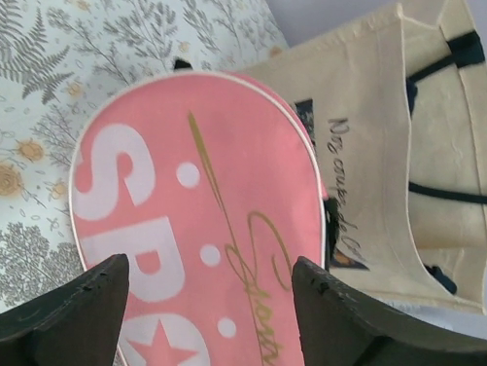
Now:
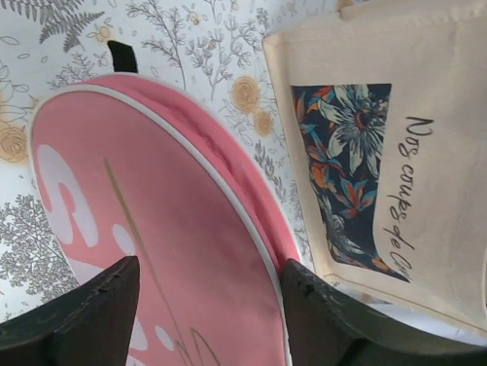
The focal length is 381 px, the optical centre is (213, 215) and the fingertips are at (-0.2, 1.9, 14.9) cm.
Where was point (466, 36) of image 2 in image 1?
[354, 52]
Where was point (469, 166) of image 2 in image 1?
[380, 148]
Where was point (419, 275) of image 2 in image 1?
[368, 251]
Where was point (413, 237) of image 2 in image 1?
[354, 217]
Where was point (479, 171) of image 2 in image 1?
[388, 150]
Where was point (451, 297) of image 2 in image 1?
[396, 263]
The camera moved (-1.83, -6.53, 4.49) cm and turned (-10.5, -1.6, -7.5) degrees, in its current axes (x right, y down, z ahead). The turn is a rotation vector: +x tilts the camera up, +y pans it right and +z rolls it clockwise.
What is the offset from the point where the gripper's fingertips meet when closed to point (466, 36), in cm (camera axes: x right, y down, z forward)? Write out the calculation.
Match in image 1: (354, 52)
Lens distortion: small
Without the rotation = (354, 52) rotated by (10.5, 1.6, 7.5) degrees = (408, -17)
Disparity in x = 408 − 466 = -58 px
Pixels from centre = 408 − 213 = 195 px
Depth = (focal length × move right − pixels from centre × move ahead) / disparity = (381 × (-1.83) − 195 × 4.49) / (-58) = (-697.23 − 875.55) / (-58) = -1572.78 / (-58) = 27.1 cm
Right of the camera ≈ 18.3 cm
Down from the camera ≈ -13.0 cm
From the fingertips = (right, down, depth) − fingertips = (18.3, -13.0, 27.1) − (-0.2, 1.9, 14.9) = (18.5, -14.9, 12.2) cm
Between the fingers? no
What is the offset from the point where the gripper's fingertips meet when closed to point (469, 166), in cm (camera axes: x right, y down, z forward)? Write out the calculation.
Match in image 1: (380, 148)
Lens distortion: small
Without the rotation = (380, 148) rotated by (10.5, 1.6, 7.5) degrees = (413, 97)
Disparity in y = 97 − 166 = -69 px
Pixels from centre = 97 − 215 = -118 px
Depth = (focal length × move down − pixels from centre × move ahead) / disparity = (381 × (-6.53) − (-118) × 4.49) / (-69) = (-2487.93 − (-529.82)) / (-69) = -1958.11 / (-69) = 28.4 cm
Right of the camera ≈ 19.4 cm
Down from the camera ≈ -3.7 cm
From the fingertips = (right, down, depth) − fingertips = (19.4, -3.7, 28.4) − (-0.2, 1.9, 14.9) = (19.6, -5.6, 13.5) cm
Between the fingers? no
